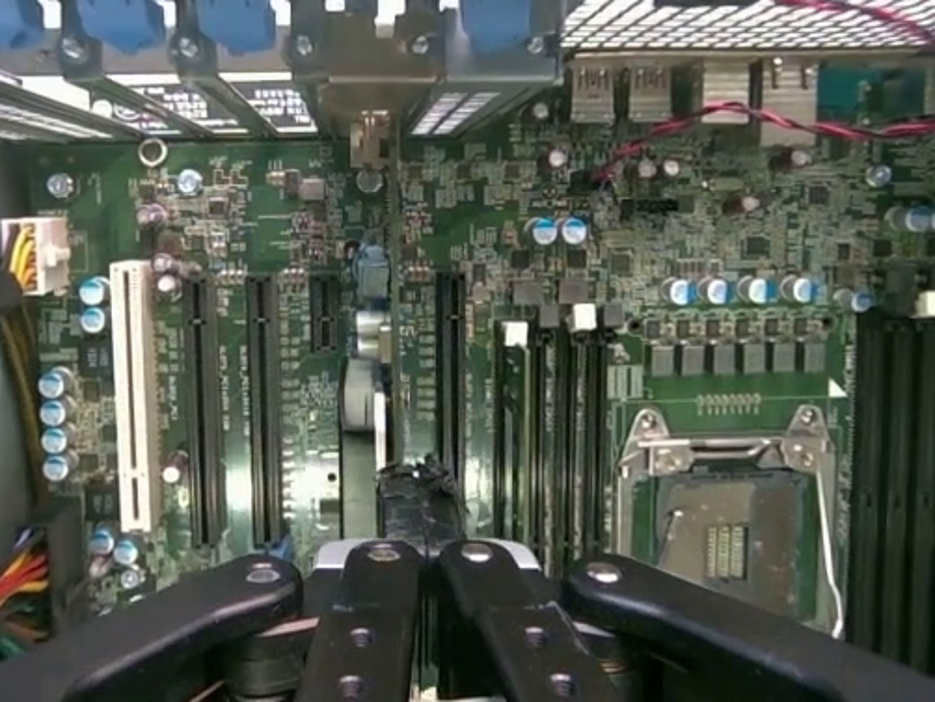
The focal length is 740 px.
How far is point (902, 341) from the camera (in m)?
0.244
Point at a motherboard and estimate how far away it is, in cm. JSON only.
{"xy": [613, 343], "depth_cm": 24.2}
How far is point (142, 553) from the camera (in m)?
0.245
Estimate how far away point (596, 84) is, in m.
0.223
